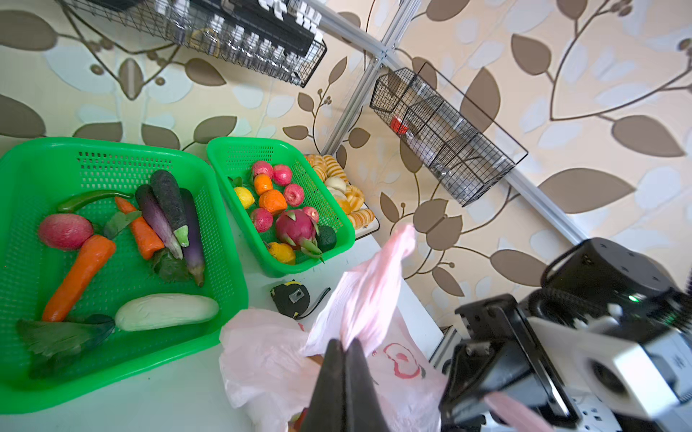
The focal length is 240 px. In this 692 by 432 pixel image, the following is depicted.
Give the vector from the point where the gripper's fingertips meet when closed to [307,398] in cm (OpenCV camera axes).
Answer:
(-2.4, 5.8, 5.9)

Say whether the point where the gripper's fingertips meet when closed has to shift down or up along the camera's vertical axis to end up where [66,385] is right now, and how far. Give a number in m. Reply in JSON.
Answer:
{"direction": "down", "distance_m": 0.110}

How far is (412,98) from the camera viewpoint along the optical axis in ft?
2.293

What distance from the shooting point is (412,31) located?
0.703 meters

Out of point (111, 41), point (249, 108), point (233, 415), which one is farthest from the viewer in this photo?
point (249, 108)

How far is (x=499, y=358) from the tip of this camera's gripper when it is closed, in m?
0.173

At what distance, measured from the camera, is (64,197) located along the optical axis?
41.0 centimetres

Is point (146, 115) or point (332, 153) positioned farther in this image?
point (332, 153)

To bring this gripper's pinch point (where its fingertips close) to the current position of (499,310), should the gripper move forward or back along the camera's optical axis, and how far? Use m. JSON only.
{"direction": "forward", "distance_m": 0.120}

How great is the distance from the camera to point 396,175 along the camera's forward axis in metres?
0.811

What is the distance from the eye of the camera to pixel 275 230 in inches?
22.50

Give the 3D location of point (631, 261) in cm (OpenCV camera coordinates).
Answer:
(26.8, 3.9, 22.5)

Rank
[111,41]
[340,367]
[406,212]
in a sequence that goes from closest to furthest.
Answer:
[340,367] → [111,41] → [406,212]

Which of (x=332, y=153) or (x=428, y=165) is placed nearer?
(x=428, y=165)

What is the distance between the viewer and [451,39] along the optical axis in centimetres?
63.9

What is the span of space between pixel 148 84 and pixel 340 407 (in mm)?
626

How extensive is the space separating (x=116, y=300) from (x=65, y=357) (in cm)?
8.0

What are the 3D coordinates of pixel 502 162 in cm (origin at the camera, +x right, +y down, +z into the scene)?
(37.9, -12.1, 58.1)

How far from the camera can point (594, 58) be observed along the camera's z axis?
0.481 m

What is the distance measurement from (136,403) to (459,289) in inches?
29.65

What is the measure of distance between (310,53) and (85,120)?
437 millimetres

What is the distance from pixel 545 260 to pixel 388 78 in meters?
0.631

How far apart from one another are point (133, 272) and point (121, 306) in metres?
0.080

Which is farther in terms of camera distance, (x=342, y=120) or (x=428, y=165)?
(x=342, y=120)

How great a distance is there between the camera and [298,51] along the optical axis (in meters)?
0.418

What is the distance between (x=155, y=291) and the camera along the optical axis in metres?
0.407

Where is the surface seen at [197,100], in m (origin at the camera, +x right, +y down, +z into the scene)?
(-0.335, -0.244, 0.545)
